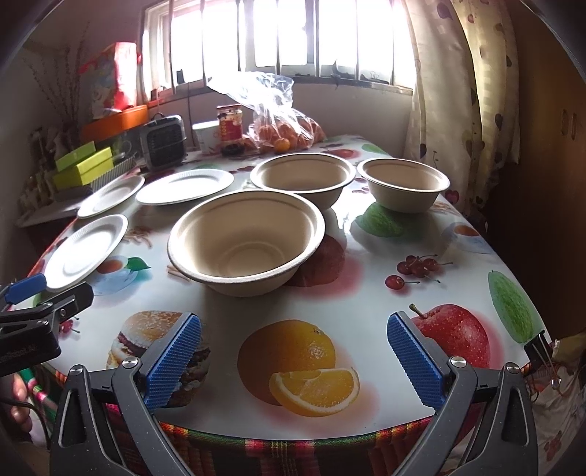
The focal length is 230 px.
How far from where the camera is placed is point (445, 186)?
0.777ft

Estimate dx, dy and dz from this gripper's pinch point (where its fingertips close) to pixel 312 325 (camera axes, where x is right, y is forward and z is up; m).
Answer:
(0.014, 0.030, -0.020)

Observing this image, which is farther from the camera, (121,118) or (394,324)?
(121,118)

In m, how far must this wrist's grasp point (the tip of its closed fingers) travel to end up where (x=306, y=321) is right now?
0.038

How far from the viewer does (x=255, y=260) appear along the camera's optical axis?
21.4cm

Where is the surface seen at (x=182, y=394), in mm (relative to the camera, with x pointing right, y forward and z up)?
(-72, 113, -96)

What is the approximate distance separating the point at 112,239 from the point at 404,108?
936 mm

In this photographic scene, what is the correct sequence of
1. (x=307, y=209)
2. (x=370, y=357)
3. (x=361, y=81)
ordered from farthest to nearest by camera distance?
(x=361, y=81) → (x=307, y=209) → (x=370, y=357)

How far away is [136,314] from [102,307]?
53mm

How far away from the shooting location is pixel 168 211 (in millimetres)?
309

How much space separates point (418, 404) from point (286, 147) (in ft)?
1.822

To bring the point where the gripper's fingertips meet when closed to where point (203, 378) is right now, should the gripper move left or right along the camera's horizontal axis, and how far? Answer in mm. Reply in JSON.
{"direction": "left", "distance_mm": 60}

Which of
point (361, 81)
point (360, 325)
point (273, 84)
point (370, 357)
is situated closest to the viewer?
point (370, 357)

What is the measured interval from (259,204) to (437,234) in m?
0.216

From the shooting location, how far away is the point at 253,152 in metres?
0.547

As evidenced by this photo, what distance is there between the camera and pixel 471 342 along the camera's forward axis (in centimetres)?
12.6

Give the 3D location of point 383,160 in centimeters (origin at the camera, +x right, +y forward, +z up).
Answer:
(14.4, 31.6, 14.0)

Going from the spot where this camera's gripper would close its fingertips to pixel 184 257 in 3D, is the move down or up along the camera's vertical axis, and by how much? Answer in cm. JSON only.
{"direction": "up", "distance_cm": 2.9}

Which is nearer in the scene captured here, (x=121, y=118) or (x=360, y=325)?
(x=360, y=325)

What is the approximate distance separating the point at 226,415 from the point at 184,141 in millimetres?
600

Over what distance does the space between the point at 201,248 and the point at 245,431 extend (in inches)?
6.23

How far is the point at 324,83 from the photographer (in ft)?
2.054

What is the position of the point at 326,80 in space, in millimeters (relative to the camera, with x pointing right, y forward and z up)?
(121, 622, 593)

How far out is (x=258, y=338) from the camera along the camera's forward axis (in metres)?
0.150

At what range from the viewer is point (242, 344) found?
14.6 cm

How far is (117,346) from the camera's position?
0.436 feet

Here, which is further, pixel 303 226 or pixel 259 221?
pixel 259 221
